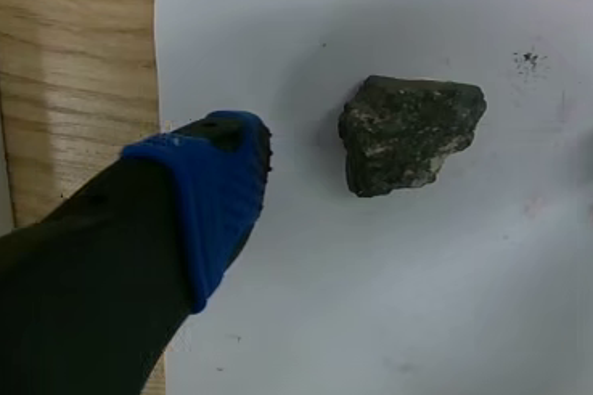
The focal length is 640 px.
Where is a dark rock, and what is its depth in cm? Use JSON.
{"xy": [400, 127], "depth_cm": 10.9}
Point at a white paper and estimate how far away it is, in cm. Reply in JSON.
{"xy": [458, 341], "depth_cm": 14.4}
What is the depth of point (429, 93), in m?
0.109
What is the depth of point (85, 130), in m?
0.131
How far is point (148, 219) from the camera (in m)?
0.089
